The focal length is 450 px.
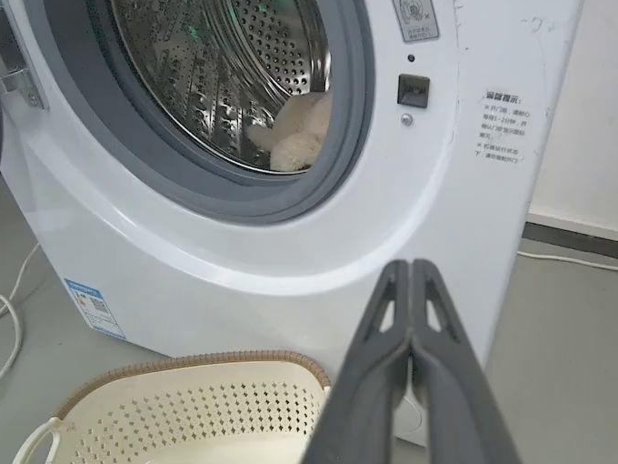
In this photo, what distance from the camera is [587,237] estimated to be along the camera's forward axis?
81.8 centimetres

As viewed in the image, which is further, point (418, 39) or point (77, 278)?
point (77, 278)

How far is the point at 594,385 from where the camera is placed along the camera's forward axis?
0.612 meters

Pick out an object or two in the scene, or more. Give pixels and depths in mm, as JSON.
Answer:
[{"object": "grey door seal", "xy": [354, 105], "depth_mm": 340}, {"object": "plush laundry", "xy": [296, 138], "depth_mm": 502}]

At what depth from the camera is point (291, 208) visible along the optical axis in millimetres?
436

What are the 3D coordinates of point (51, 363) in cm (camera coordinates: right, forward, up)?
(-39.8, 77.0, -20.6)

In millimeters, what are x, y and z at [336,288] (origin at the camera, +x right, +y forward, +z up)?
(27, 441, -56)

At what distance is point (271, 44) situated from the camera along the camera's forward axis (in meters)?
0.759

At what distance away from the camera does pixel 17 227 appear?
1.091 metres

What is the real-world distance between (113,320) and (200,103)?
34.6cm

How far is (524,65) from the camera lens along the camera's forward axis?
9.81 inches

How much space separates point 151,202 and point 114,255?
111 millimetres

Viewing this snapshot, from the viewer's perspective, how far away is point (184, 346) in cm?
66.8

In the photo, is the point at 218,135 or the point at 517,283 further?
the point at 517,283

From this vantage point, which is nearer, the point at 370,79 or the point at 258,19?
the point at 370,79

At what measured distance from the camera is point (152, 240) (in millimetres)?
564

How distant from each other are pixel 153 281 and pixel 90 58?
257 mm

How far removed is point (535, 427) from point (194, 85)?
2.171 feet
